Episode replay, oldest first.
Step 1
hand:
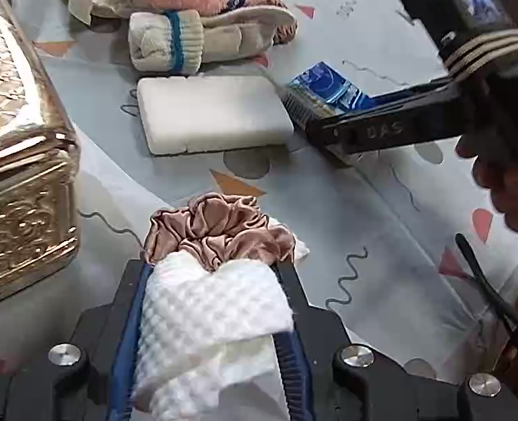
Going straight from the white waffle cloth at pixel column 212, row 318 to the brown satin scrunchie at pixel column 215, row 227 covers 4.3 cm.
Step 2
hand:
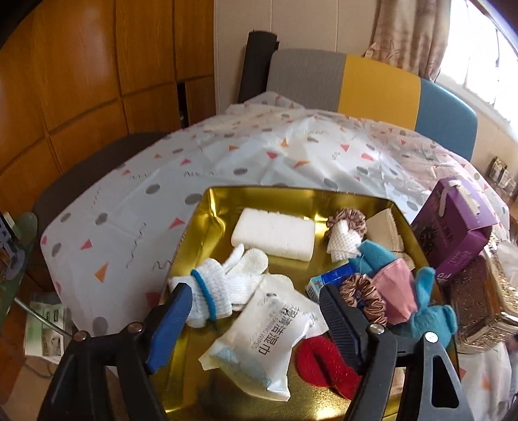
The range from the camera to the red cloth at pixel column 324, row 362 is 13.6 cm.
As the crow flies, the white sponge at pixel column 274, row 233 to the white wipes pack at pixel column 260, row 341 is 13.3 cm.
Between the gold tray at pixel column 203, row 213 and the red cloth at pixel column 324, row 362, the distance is 22.1 cm.
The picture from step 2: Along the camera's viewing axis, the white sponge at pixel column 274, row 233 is 24.7 cm out.
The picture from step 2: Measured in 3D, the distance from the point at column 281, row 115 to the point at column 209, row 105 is 83.8 cm.
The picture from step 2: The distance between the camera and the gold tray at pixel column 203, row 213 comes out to 26.4 cm.
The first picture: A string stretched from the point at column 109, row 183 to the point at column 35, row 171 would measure 8.3 cm.
